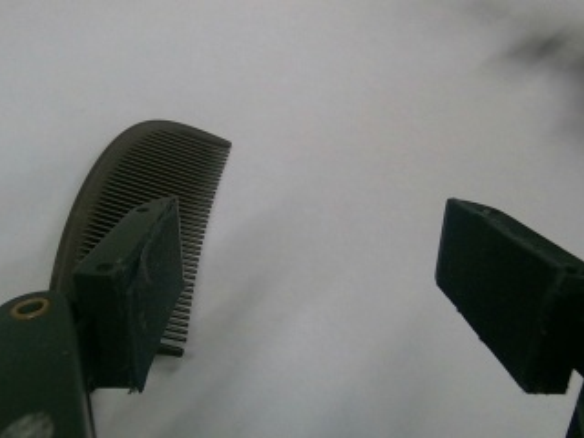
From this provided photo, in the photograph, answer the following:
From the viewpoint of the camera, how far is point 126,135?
6.82 inches

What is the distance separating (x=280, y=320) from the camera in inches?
6.17

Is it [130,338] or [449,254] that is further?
[449,254]

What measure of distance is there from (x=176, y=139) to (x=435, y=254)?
0.14 metres

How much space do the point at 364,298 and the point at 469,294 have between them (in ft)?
0.27

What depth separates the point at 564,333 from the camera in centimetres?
7.5

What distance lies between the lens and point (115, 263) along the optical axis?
0.225ft

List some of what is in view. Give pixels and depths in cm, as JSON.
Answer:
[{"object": "comb", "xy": [148, 177], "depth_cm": 16.5}]

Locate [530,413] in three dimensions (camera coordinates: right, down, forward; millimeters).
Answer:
(99, 81, 170)

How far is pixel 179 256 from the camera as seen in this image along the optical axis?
0.10m

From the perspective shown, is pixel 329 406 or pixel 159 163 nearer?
pixel 329 406

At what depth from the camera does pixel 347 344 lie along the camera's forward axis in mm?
161

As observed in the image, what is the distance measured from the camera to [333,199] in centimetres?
19.7

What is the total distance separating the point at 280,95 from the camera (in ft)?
0.74

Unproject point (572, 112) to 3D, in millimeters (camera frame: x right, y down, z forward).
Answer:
(214, -82, 314)

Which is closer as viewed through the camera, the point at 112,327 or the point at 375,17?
the point at 112,327

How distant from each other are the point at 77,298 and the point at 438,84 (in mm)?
277

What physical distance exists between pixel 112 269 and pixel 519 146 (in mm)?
277
